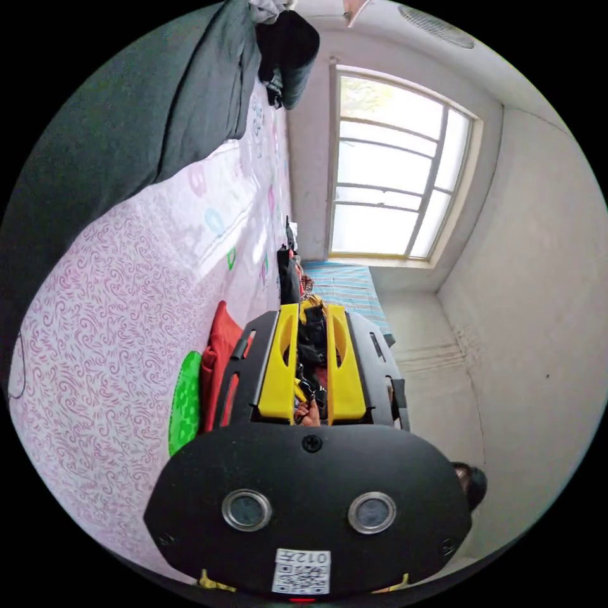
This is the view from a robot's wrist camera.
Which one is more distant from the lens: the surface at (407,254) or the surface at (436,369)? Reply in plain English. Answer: The surface at (407,254) is further away.
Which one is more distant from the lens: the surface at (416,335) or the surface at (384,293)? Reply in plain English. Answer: The surface at (384,293) is further away.
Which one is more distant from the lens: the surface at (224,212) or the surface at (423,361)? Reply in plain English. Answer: The surface at (423,361) is further away.
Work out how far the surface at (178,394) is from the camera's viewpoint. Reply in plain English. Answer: Roughly 0.5 ft.
